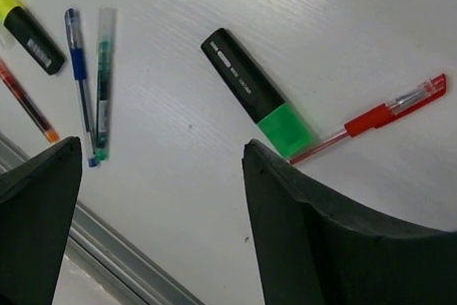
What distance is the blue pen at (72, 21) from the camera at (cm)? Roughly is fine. Looks like 36 cm.
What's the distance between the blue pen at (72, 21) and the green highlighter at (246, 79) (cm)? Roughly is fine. My estimate is 17 cm.
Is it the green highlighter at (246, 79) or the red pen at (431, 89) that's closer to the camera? That's the red pen.
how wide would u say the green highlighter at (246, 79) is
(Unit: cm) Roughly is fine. It's about 3 cm across.
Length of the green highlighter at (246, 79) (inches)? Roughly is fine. Best guess, 4 in.
